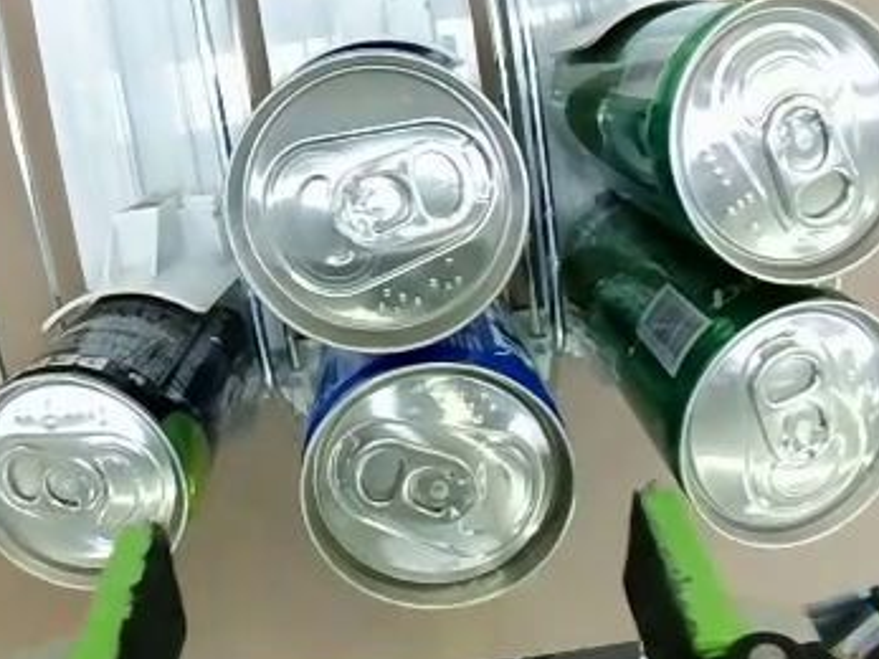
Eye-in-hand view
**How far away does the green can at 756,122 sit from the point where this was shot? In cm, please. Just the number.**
14.2

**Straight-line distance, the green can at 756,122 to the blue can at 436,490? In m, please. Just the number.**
0.086

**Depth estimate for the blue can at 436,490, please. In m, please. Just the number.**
0.164

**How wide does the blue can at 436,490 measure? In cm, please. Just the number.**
5.0

